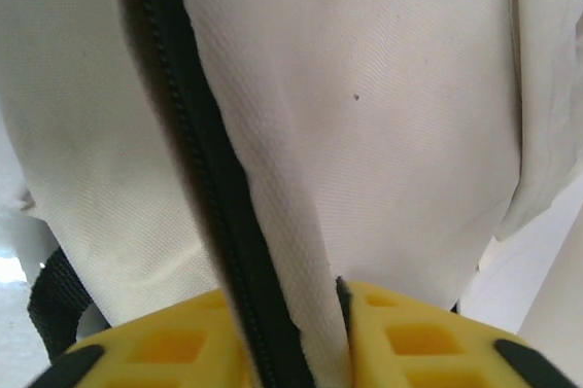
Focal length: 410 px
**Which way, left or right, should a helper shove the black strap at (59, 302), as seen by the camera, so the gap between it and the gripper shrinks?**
Right.

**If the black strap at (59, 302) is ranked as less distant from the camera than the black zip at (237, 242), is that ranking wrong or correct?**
Wrong.

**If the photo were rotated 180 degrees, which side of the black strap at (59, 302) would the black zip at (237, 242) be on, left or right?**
Left.

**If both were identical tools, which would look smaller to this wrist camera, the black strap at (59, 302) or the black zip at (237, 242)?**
The black strap.

